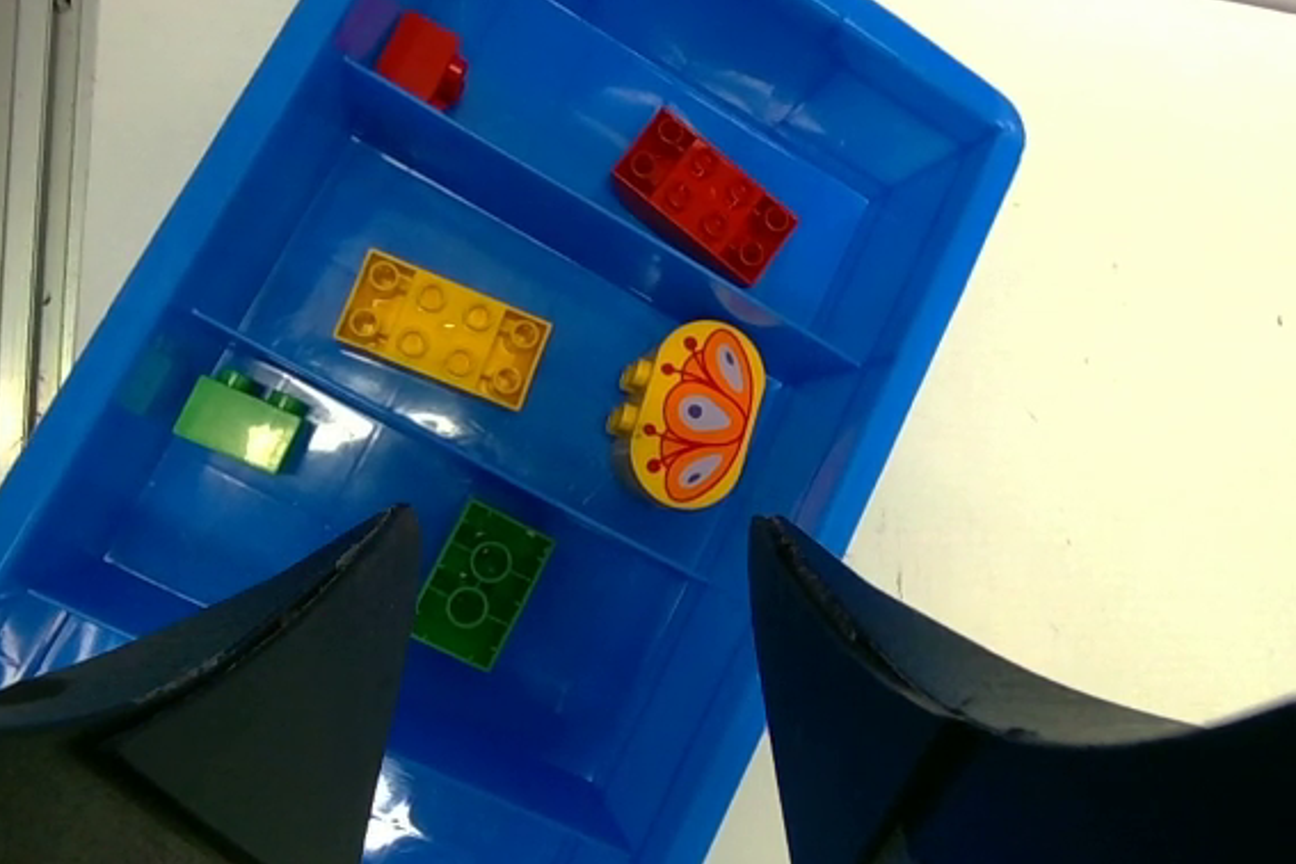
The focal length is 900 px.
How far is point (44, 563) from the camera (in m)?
0.23
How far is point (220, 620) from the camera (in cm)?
9.5
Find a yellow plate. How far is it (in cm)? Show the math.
Location: (444, 325)
Endpoints: (351, 293), (536, 371)
Size in pixels = sqrt((536 - 351)^2 + (371 - 293)^2) = 201 px
Real size: about 6.5 cm
Depth = focal length * real size / size in pixels = 900 * 6.5 / 201 = 29.1 cm
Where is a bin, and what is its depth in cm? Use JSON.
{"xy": [963, 120], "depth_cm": 27.9}
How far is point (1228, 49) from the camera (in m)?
0.40
